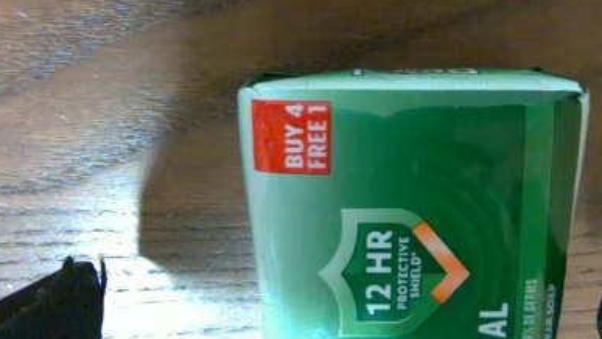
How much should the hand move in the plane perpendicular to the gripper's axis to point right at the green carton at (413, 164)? Right by 1.0cm / up by 3.4cm.
